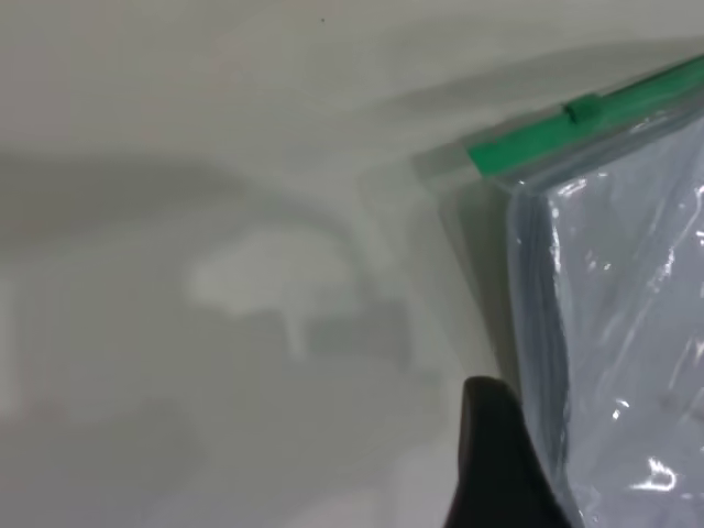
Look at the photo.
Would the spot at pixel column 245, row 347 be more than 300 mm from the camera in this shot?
no
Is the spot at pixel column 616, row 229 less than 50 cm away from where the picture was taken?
yes
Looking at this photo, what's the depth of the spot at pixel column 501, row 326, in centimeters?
approximately 24.7 cm
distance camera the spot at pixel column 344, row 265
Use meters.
approximately 0.225 m
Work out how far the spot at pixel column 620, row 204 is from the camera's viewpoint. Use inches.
approximately 9.8 in
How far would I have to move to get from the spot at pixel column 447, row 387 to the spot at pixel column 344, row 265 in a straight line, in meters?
approximately 0.058 m
